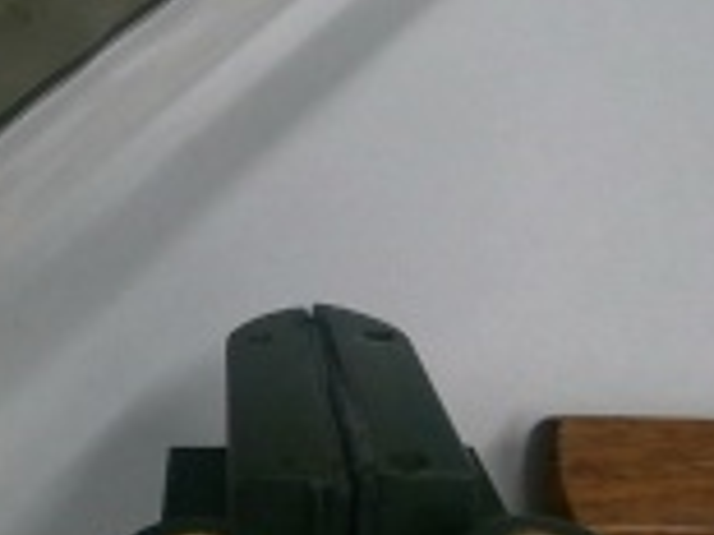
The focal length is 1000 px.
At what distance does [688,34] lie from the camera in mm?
162

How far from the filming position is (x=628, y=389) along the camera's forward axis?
130mm

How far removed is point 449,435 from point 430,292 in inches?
2.04

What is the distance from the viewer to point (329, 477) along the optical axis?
7.6 cm

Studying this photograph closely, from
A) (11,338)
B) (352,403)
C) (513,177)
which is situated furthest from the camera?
(513,177)

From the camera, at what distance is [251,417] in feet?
0.270

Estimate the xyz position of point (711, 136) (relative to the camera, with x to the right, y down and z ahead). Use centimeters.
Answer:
(5.0, -1.8, 15.2)

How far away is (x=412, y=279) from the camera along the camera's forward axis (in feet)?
0.437

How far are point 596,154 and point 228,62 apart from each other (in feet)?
0.177

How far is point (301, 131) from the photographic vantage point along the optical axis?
0.467ft

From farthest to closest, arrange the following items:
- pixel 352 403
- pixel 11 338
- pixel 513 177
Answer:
pixel 513 177 → pixel 11 338 → pixel 352 403

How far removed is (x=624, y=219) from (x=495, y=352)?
0.029 meters

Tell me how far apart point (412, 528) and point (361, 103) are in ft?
0.271

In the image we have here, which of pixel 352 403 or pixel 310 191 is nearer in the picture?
pixel 352 403

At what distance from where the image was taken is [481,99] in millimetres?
150

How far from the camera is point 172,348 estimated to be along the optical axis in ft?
0.404

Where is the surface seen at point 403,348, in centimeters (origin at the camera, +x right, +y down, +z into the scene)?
(0.4, 0.8, 9.5)

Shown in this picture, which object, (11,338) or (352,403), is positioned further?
(11,338)

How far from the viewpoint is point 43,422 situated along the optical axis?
116 mm

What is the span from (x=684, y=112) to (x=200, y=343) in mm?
79

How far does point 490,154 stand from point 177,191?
0.044 m

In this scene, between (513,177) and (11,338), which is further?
(513,177)

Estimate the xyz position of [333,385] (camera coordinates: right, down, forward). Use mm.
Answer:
(-2, 10, 88)
